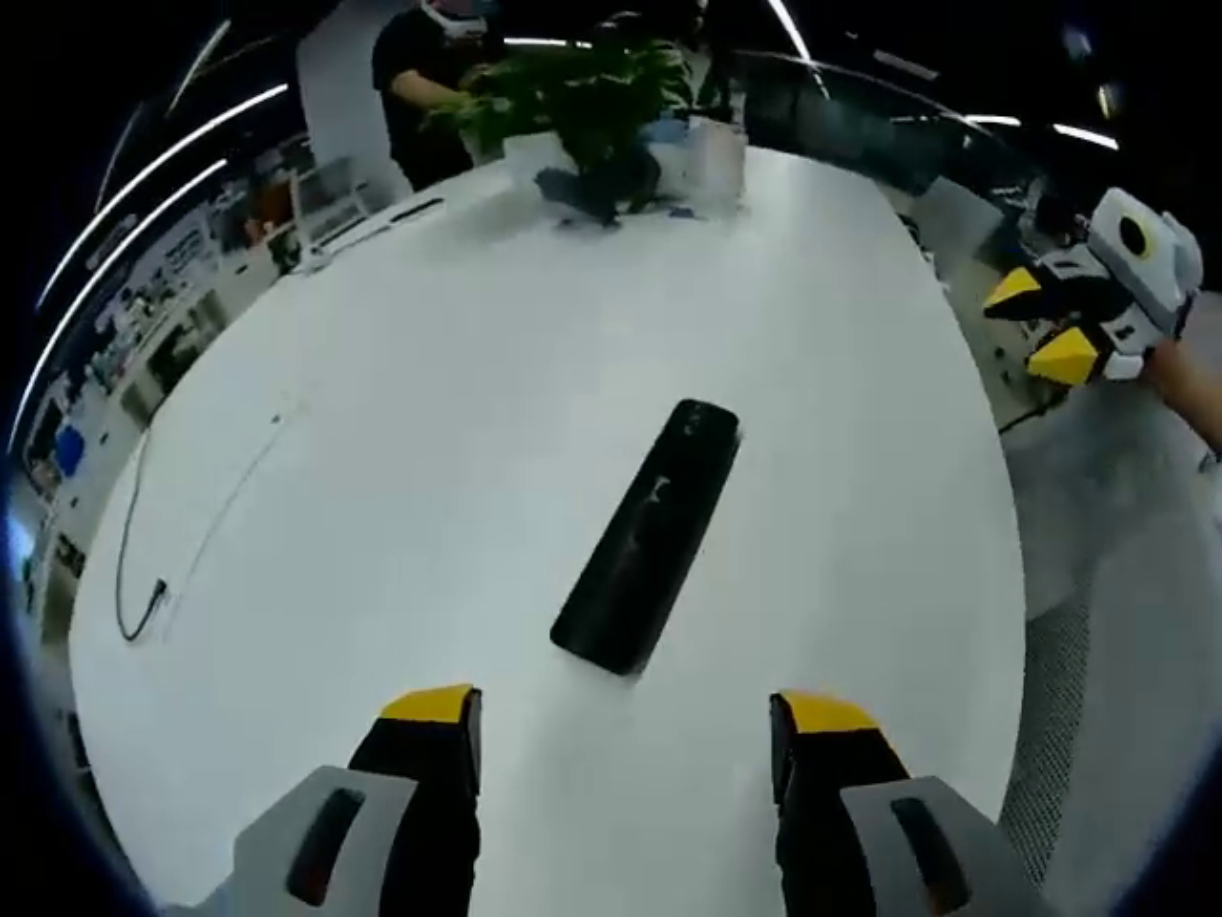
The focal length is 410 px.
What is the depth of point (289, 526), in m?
0.195
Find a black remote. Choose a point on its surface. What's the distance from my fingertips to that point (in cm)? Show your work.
Where the fingertips would meet: at (627, 653), depth ≈ 12.4 cm
Black remote: at (617, 610), depth ≈ 16.0 cm
Forward = object depth - fingertip depth = 16.0 - 12.4 = 3.6 cm
Right of the fingertips ≈ -0.5 cm
Down from the fingertips ≈ -0.5 cm
Distance = √(forward² + right² + down²) = √(3.6² + (-0.5)² + (-0.5)²) = 3.7 cm
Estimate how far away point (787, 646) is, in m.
0.161
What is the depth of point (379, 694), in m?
0.147
